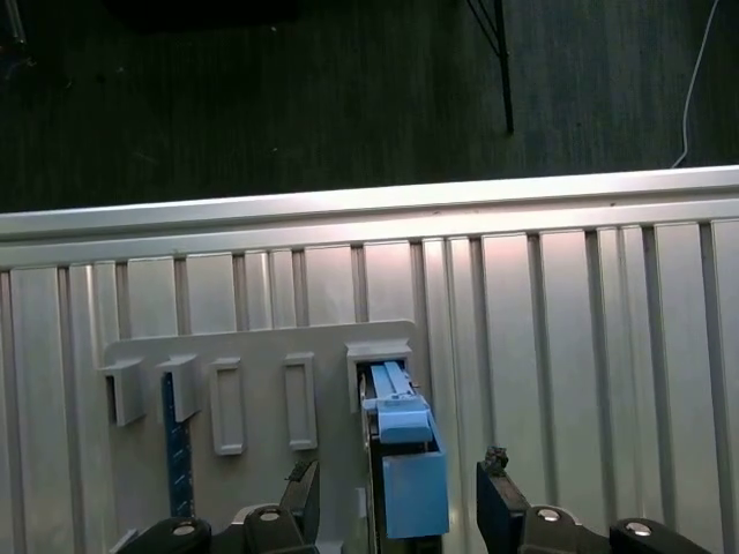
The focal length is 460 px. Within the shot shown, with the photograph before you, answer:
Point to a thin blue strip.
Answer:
[174,444]

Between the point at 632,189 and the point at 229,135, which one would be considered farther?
the point at 229,135

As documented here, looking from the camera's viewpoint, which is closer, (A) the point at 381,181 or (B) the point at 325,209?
(B) the point at 325,209

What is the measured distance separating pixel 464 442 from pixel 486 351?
6.3 cm

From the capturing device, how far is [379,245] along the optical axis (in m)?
0.308

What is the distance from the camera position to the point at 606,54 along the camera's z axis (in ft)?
3.777

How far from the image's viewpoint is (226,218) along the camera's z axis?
30.4 cm

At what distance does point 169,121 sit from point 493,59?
81.4cm

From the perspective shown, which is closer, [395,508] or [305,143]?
[395,508]

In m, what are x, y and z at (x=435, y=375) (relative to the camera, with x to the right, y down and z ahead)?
(0.045, 0.062, 0.306)

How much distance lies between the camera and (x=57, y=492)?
0.986ft

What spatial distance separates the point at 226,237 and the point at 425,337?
0.488 ft

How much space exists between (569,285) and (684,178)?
10.8 cm

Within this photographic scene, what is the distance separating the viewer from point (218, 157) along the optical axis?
1107 millimetres

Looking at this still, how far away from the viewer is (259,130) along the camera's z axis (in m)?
1.111

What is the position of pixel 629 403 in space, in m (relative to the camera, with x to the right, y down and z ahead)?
(0.178, 0.082, 0.308)

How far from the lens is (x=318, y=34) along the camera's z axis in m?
1.121

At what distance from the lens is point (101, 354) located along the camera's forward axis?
301 mm
